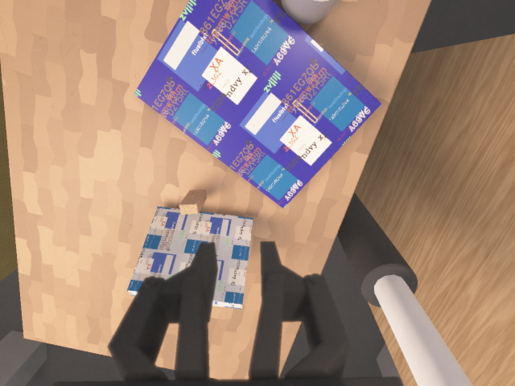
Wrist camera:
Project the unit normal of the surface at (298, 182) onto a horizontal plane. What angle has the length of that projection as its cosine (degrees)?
90 deg.
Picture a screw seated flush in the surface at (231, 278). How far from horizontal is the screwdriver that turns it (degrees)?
33 deg.
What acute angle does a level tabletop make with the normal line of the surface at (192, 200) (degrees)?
1 deg.
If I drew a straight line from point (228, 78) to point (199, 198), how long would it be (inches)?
6.5 inches.
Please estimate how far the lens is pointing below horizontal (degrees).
68 deg.
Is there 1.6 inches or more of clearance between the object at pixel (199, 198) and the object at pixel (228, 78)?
Yes.
